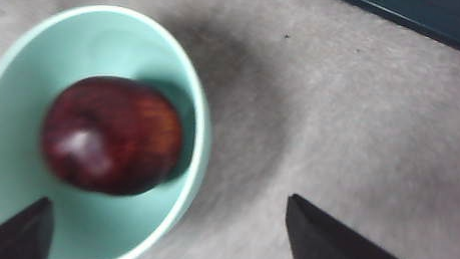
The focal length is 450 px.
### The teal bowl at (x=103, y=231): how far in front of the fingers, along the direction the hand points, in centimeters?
8.1 cm.

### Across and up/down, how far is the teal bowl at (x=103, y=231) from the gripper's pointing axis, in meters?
The gripper should go 0.033 m to the left and 0.068 m down.

